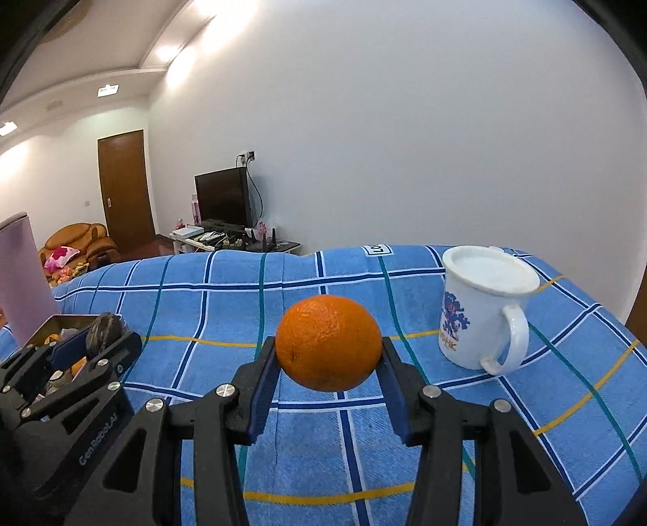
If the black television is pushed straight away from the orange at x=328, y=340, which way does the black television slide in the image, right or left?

left

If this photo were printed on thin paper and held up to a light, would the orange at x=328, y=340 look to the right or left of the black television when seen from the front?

right

